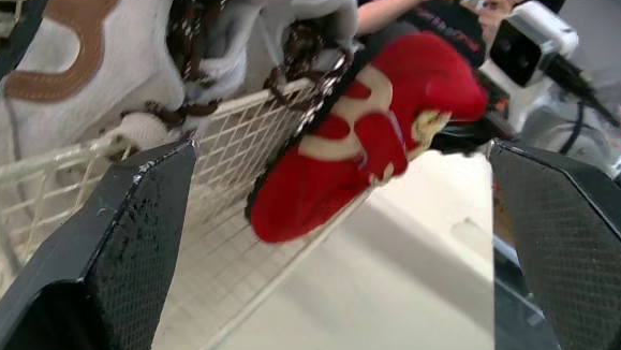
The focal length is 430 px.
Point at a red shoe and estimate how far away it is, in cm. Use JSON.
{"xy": [417, 86], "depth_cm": 23.6}
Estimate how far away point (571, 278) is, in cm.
7.3
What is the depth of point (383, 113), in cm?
23.9
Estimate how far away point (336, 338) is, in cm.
29.0
